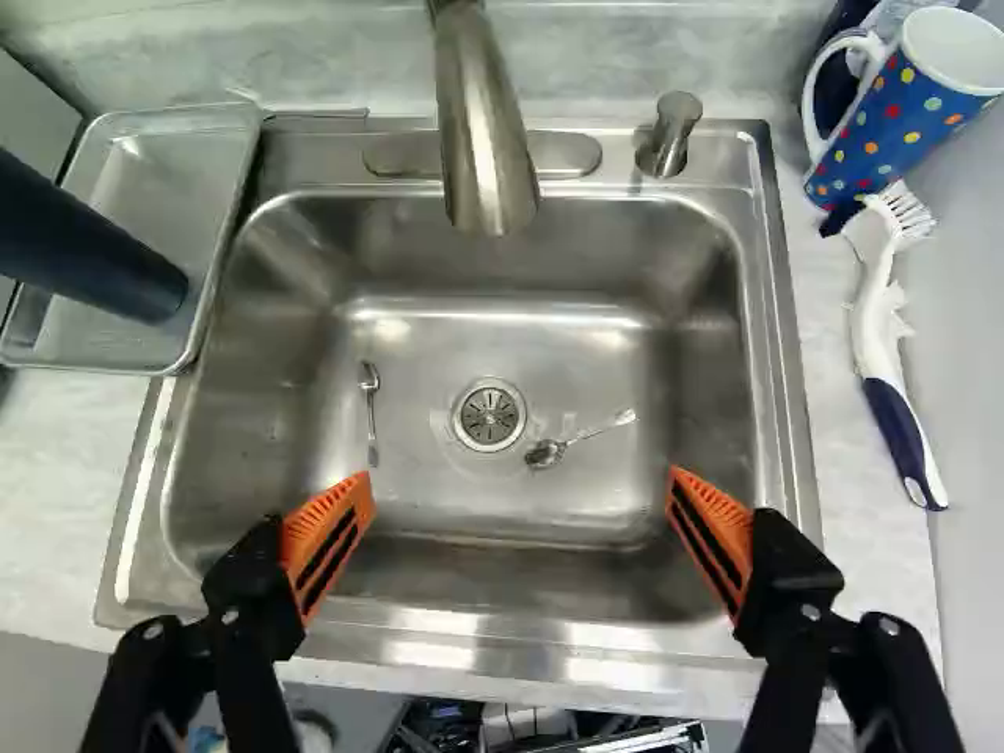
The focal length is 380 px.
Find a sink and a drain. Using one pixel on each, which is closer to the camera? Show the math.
Sink: pixel (259, 424), depth ≈ 43.9 cm
Drain: pixel (488, 416), depth ≈ 57.6 cm
Depths: 43.9 < 57.6
Closer to the camera: sink
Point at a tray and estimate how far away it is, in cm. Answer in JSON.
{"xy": [152, 145], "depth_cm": 44.2}
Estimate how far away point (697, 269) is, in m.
0.43
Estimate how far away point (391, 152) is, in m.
0.41
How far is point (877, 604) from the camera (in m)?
0.29
